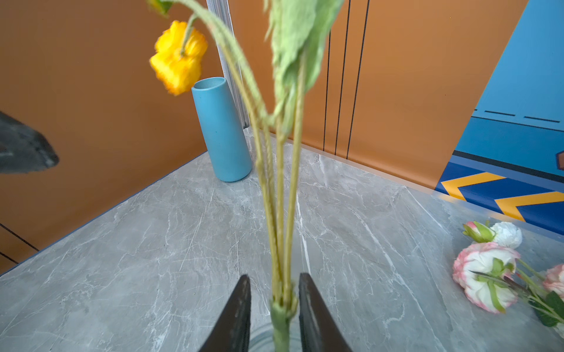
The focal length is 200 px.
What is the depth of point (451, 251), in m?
0.31
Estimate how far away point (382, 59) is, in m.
0.38
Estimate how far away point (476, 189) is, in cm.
38.6
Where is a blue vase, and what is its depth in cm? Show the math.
Position in the image: (222, 128)
Endpoints: (203, 134), (240, 124)
Apparent size = sqrt((240 - 203)^2 + (134 - 124)^2) = 38 px
Actual size ≈ 8.2 cm
Depth = focal length * actual size / apparent size = 200 * 8.2 / 38 = 43.2 cm
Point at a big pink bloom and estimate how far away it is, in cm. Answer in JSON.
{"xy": [474, 259], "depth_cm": 25.4}
